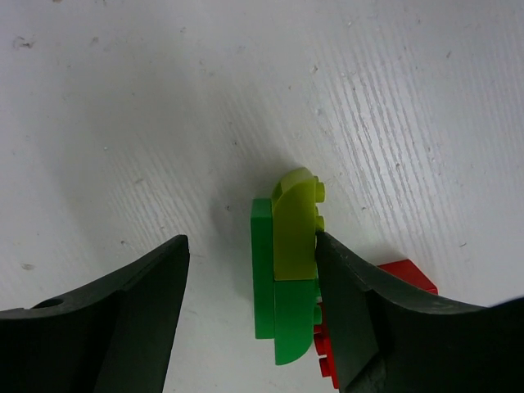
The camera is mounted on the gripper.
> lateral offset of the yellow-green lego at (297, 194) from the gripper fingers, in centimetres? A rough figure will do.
right by 2
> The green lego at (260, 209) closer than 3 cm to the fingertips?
Yes.
